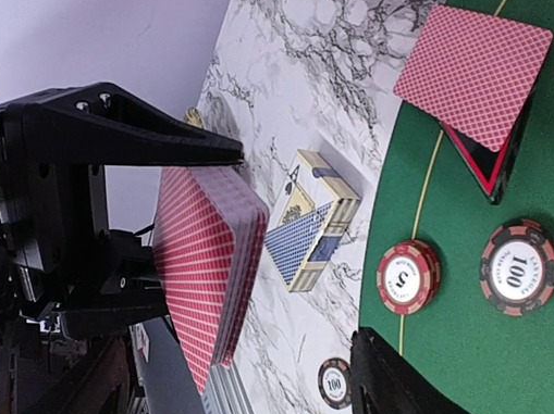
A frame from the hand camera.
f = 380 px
* **the red-backed card at column 474, row 67 relative to gripper:** right by 11.9 cm, up by 6.1 cm, forward by 10.2 cm
